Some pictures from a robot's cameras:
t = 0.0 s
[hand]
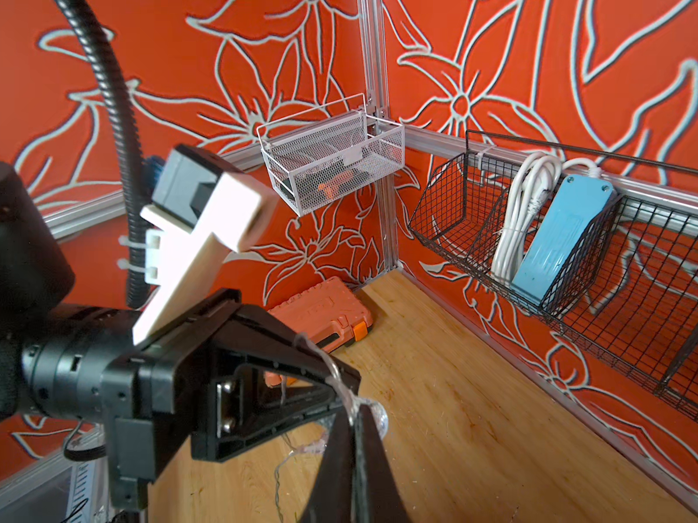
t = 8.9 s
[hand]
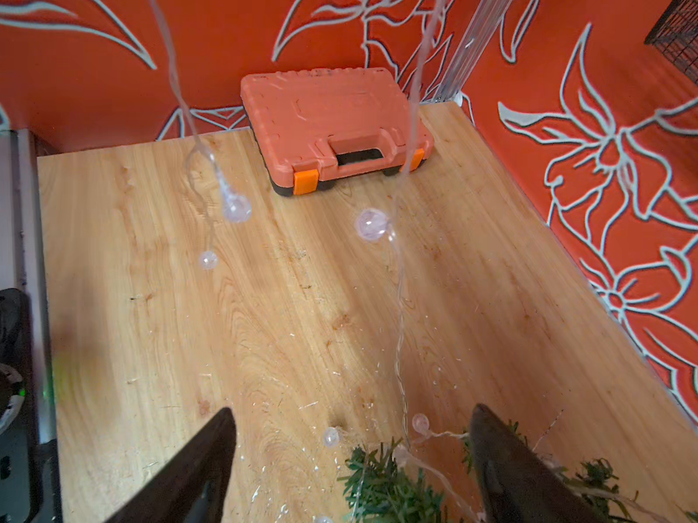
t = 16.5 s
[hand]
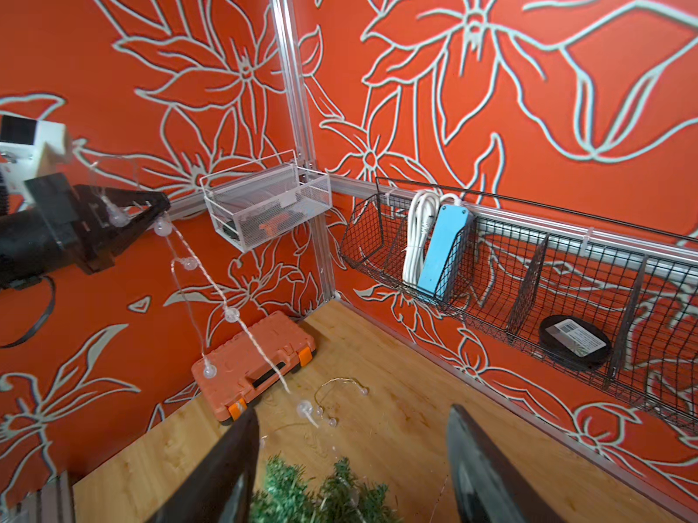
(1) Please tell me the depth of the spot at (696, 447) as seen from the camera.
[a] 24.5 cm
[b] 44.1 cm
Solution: b
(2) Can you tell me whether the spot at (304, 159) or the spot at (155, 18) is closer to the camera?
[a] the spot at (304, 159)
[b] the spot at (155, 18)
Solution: b
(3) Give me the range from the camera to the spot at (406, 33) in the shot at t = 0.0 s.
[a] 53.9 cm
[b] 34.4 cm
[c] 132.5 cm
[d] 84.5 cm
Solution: a
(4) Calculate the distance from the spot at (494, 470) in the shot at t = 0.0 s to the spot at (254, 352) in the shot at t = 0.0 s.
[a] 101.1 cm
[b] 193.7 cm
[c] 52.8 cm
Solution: c
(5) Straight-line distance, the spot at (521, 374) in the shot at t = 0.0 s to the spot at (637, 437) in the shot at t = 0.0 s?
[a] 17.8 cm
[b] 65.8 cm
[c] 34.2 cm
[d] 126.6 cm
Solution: a
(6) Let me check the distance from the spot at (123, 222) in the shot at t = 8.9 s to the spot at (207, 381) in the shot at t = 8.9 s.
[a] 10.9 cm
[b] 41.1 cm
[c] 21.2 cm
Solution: c
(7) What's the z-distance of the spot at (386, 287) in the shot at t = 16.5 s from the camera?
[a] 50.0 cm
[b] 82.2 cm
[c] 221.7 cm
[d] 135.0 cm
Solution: b
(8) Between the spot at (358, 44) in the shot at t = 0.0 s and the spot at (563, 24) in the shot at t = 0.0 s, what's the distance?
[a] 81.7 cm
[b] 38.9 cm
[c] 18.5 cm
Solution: b
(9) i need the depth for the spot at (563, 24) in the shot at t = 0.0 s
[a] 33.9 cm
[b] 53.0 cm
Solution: a
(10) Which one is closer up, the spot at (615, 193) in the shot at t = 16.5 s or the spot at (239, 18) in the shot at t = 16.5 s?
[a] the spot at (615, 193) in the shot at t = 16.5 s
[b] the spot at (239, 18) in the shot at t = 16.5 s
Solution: a
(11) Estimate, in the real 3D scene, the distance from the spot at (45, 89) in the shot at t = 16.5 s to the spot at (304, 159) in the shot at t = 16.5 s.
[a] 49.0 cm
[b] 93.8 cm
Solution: a
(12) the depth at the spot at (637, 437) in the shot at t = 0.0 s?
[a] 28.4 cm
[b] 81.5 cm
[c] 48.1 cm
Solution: c
